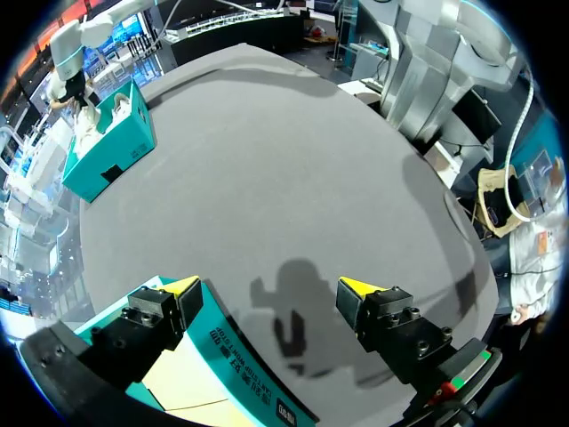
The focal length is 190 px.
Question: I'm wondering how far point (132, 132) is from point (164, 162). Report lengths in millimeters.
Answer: Approximately 129 mm.

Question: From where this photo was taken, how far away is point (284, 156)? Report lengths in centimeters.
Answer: Roughly 39.6 cm.

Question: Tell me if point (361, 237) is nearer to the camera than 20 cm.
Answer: no

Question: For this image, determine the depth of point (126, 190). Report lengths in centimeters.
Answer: The depth is 37.6 cm.

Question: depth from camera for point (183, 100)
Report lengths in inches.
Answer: It's roughly 20.1 in from the lens.

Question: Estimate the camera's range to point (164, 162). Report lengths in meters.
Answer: About 0.403 m from the camera.

